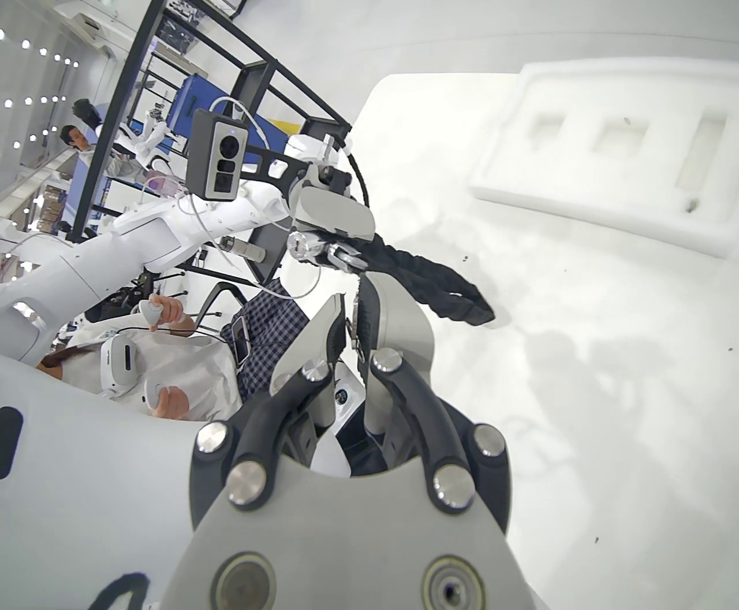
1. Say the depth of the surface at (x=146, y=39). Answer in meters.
0.665m
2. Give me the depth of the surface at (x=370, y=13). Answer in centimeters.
188.2cm
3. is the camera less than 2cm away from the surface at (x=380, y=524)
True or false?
false
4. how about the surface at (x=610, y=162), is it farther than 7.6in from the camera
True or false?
true
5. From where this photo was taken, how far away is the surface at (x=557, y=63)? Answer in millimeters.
352mm
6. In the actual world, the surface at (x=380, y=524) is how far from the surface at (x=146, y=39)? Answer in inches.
43.9in
